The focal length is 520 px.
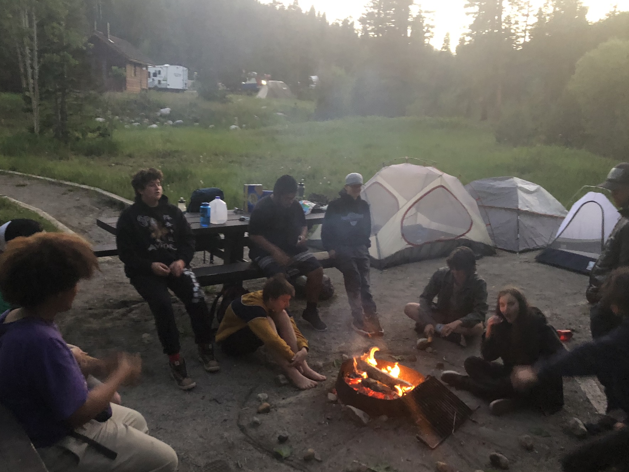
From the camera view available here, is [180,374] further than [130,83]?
No

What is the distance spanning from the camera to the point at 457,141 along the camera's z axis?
79.2ft

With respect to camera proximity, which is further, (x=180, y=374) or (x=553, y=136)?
(x=553, y=136)

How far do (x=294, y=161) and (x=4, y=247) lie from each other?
1409 cm

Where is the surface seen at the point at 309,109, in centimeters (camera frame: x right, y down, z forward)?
(-36, -917, 3760)

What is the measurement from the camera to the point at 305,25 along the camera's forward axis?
65744 mm

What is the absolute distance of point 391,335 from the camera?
17.4 feet

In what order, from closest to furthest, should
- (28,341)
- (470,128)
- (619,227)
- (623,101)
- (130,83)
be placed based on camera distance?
1. (28,341)
2. (619,227)
3. (623,101)
4. (470,128)
5. (130,83)

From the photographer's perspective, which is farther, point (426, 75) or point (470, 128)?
point (426, 75)

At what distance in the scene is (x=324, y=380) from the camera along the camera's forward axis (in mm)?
4149

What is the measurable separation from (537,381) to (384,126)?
26.3 metres

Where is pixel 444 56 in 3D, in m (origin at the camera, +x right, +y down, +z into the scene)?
(10.37, -14.36, 41.52)

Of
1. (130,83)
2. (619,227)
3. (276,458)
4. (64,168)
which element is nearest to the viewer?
(276,458)

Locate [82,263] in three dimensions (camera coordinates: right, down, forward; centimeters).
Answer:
(-92, 11, 204)

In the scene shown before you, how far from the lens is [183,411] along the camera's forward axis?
12.1ft

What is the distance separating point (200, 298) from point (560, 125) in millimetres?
25203

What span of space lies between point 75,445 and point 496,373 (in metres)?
3.05

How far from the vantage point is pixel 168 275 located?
4.43m

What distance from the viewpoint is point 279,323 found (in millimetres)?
4305

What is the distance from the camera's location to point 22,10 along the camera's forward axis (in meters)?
15.0

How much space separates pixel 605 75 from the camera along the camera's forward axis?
22.0 m

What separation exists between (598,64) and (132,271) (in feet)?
78.4

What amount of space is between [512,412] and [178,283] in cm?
287
